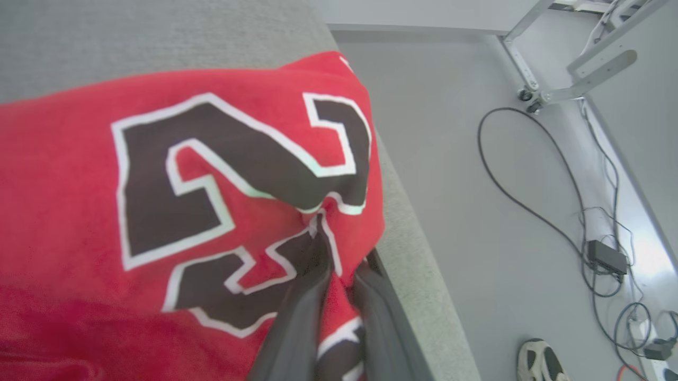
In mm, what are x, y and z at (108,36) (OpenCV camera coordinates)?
(-149, -101, 162)

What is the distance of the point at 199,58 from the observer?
0.18 meters

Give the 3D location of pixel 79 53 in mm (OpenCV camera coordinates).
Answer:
(-159, -86, 152)

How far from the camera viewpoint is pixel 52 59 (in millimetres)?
146

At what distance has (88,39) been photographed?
0.517 feet

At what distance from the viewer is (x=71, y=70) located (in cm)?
14.8

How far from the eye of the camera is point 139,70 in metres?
0.16

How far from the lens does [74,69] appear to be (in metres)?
0.15

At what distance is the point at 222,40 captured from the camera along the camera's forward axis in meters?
0.19

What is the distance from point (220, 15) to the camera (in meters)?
0.20

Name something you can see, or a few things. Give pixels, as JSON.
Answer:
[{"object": "shoe", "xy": [541, 362]}, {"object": "garment", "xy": [80, 186]}]
